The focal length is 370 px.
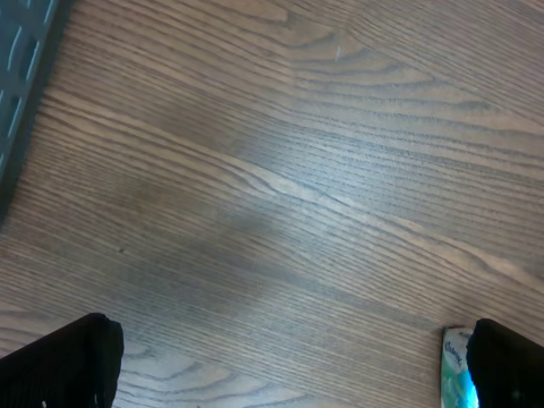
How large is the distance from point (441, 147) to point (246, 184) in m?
0.165

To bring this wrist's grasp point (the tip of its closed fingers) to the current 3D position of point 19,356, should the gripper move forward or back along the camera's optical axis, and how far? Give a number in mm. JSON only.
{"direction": "back", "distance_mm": 24}

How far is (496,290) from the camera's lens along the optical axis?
31.1 cm

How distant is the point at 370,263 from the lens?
301mm

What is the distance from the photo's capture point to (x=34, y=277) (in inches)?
11.09

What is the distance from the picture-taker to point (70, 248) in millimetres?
283

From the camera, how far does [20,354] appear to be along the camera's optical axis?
0.072 meters

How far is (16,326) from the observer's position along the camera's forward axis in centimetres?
28.3

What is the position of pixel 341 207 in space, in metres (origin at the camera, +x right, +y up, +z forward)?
(0.057, -0.003, 0.297)

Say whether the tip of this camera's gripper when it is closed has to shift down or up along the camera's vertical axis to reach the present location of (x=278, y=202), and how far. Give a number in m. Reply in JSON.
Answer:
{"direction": "up", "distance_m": 0.035}

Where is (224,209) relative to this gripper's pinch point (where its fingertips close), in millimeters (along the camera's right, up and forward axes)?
(-40, 30, 195)

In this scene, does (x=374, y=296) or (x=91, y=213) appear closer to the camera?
(x=91, y=213)

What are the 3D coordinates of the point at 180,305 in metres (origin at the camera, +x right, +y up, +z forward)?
(-0.071, -0.079, 0.291)

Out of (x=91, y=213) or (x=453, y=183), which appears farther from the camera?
(x=453, y=183)

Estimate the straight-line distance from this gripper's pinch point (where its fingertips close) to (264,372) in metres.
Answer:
0.229

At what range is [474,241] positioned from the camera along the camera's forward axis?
1.009 feet

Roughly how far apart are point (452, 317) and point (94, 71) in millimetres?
349

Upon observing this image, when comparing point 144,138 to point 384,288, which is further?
point 384,288

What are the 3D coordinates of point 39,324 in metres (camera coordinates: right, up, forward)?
(-0.175, -0.091, 0.284)

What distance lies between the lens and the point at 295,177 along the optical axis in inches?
11.53

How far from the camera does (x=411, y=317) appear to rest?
1.005 ft

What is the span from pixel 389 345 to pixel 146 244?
0.215 m

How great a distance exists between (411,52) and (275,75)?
11.5 centimetres

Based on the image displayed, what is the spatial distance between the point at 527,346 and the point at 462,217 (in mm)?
259

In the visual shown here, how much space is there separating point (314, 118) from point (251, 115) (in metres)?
0.050
